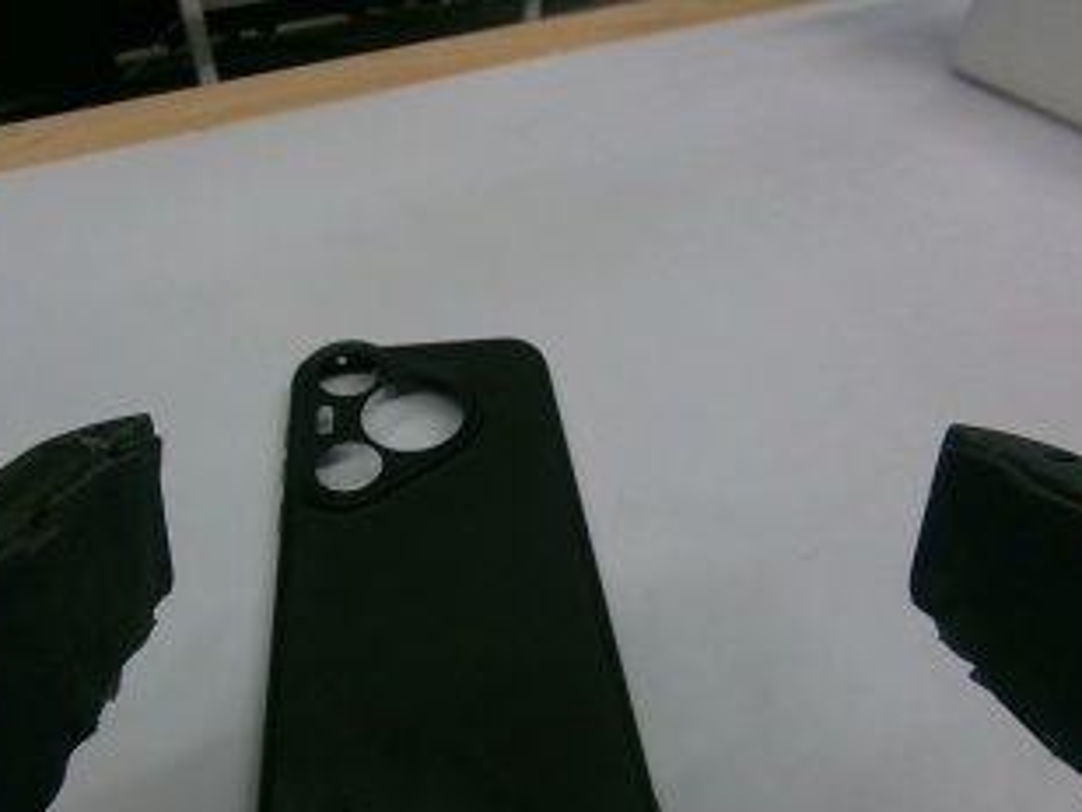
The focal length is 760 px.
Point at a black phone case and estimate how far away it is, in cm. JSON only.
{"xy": [435, 596], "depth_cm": 17.8}
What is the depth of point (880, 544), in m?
0.199
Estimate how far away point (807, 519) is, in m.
0.205
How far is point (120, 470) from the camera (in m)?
0.080
